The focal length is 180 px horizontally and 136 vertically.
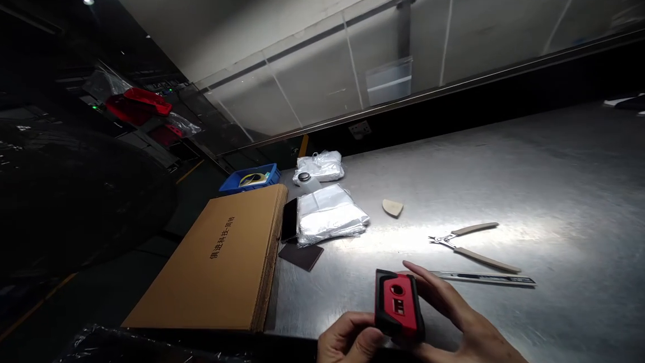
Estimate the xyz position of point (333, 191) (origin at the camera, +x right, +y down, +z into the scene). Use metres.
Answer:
(0.031, 0.042, 0.552)

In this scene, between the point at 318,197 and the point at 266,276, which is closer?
the point at 266,276

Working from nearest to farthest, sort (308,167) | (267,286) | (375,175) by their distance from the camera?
(267,286), (375,175), (308,167)

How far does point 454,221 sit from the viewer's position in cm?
42.1

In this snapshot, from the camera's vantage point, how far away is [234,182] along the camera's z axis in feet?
2.516

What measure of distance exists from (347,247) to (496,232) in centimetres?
28.9

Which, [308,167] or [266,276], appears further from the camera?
[308,167]

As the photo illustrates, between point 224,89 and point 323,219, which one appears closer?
point 323,219

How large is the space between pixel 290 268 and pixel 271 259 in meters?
0.053

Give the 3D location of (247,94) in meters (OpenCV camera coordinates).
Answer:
(-0.258, -0.395, 0.587)

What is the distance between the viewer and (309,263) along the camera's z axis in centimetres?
40.4

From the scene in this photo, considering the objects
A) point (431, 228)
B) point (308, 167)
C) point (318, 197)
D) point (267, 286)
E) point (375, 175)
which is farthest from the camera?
point (308, 167)

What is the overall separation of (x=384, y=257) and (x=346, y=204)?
7.26 inches

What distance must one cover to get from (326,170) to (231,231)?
0.408 meters

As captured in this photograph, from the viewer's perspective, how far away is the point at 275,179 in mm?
737

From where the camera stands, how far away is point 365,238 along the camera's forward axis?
428mm

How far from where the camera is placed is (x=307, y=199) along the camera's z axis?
54.7 cm

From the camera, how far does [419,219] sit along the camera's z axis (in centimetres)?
44.2

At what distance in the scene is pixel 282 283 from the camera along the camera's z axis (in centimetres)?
37.9

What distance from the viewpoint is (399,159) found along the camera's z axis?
25.95 inches

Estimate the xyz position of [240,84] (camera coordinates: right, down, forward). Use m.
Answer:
(-0.270, -0.421, 0.560)

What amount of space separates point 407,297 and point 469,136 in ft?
2.355

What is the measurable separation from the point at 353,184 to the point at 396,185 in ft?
0.400
